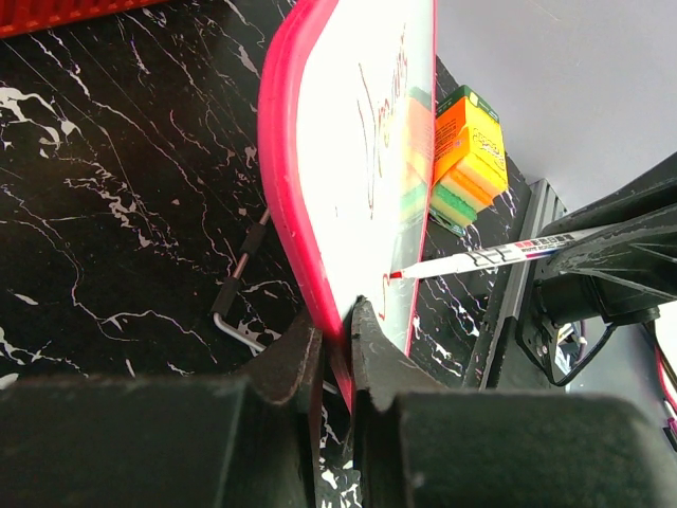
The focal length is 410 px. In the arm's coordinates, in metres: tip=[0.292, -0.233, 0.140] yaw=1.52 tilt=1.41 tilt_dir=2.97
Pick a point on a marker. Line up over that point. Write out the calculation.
Marker: at (523, 251)
Where the gripper would land: (334, 311)
Offset right in the image ≈ 0.103 m
Offset up in the image ≈ 0.052 m
Image right, in the arm's axes = (cos(yaw), sin(yaw)) = (cos(1.52), sin(1.52)) = (0.051, 0.999)
Image up, in the arm's axes = (-sin(yaw), cos(yaw)) = (-0.999, 0.051)
Move = offset right × image right + offset up × image up = 0.103 × (0.051, 0.999) + 0.052 × (-0.999, 0.051) = (-0.047, 0.106) m
Goal = tip + move = (0.292, -0.233) + (-0.047, 0.106) = (0.245, -0.127) m
Length of the move = √((-0.047)² + 0.106²) = 0.116 m
Lined up already (within 0.02 m)? 0.116 ≥ 0.02, so no
